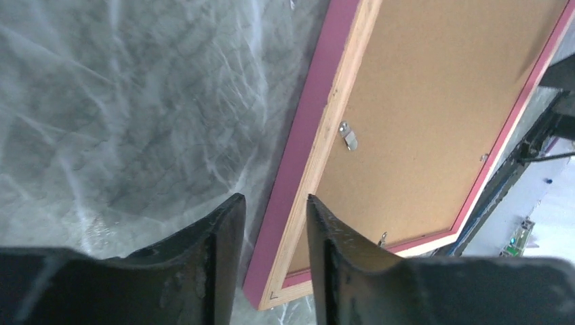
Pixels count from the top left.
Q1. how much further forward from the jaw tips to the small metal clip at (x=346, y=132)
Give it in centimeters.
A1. The forward offset of the small metal clip at (x=346, y=132) from the gripper's fingertips along the tool axis is 5.0 cm.

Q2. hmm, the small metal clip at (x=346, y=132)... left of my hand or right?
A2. With respect to the fingers, the small metal clip at (x=346, y=132) is located on the right.

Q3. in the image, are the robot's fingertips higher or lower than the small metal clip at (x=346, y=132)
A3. The robot's fingertips are lower in the image.

